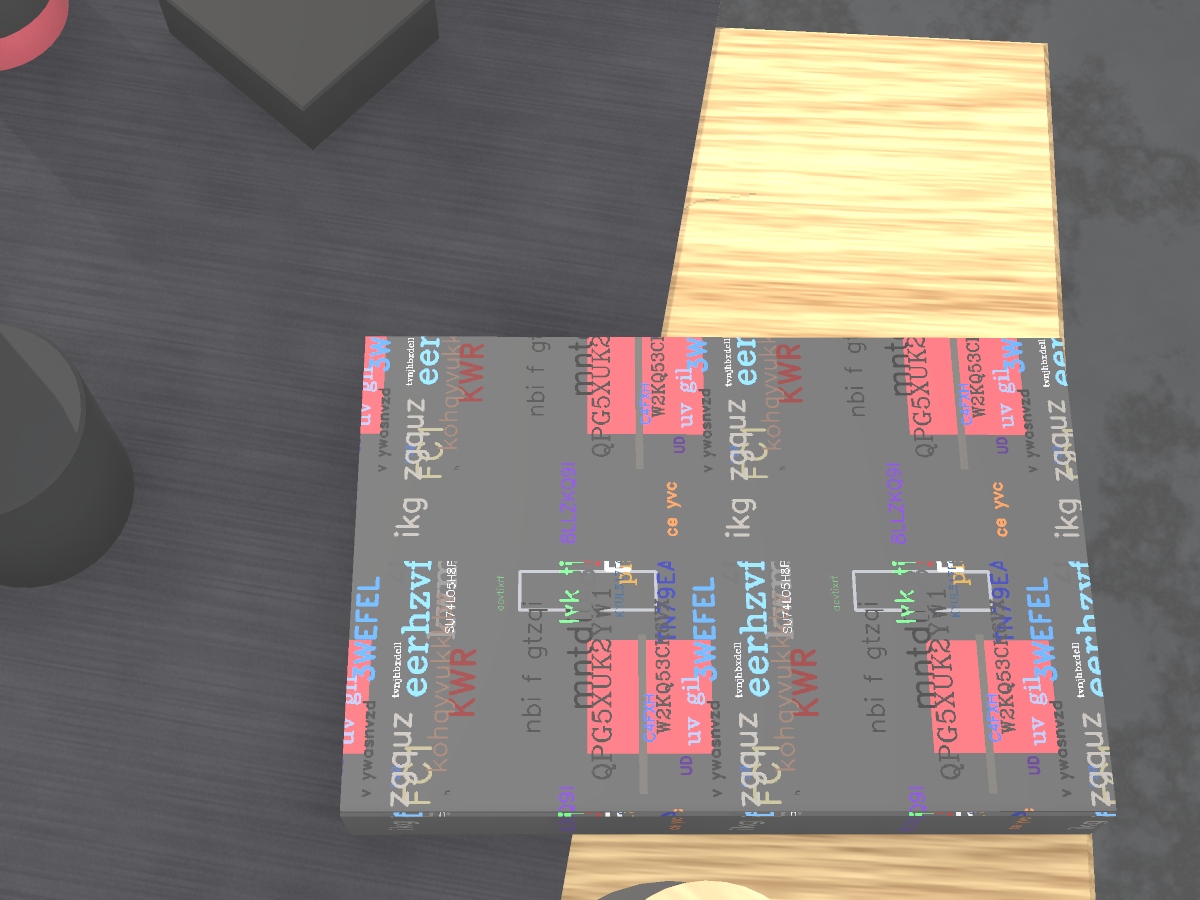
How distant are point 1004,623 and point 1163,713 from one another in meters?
0.826

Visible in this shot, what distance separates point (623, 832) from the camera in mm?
460

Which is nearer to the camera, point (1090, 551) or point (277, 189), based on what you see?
point (277, 189)

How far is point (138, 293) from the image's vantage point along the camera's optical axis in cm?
52.3

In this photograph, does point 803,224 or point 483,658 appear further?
point 803,224

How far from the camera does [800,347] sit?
0.490m

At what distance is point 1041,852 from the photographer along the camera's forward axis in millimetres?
463

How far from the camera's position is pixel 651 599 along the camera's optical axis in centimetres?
46.2

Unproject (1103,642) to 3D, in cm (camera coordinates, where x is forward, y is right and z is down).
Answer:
(124.3, 35.3, 13.5)

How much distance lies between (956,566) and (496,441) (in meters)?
0.127

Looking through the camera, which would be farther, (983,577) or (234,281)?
(234,281)

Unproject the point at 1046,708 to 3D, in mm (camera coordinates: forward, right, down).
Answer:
(451, 114, 66)

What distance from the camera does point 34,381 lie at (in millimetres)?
452

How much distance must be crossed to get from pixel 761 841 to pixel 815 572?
7.2 centimetres

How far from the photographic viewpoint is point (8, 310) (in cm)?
52.1

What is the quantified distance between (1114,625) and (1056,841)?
82.0 centimetres

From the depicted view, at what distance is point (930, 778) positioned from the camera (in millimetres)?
444

